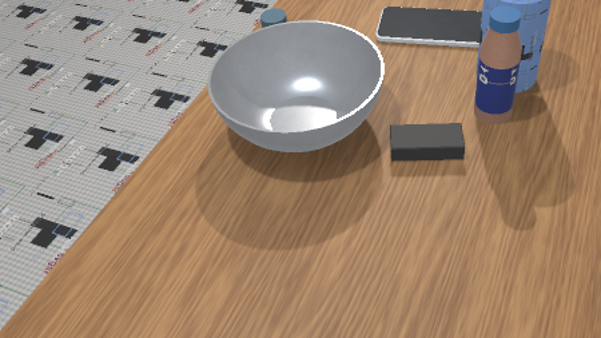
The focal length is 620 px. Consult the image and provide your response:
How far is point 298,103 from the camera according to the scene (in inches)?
28.86

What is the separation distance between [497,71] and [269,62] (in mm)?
270

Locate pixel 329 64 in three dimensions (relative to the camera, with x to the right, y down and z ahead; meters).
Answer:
(0.035, -0.125, 0.740)

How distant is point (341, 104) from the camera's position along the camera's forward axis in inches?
28.32

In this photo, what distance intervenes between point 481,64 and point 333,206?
0.703 ft

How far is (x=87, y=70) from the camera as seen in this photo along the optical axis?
2.315 m

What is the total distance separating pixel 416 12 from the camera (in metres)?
0.826

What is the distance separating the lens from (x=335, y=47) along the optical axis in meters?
0.730

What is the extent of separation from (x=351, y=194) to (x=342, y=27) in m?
0.205

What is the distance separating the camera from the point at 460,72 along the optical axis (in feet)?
2.439

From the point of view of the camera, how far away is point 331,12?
862mm

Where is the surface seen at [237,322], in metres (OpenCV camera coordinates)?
(-0.054, 0.132, 0.553)

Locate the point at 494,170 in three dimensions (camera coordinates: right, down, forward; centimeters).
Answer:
(20.1, 0.1, 63.3)

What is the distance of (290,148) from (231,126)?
6.4cm

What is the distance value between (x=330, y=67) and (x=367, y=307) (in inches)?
12.24

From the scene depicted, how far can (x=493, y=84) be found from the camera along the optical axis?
2.093 feet

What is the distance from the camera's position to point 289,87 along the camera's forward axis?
29.45 inches
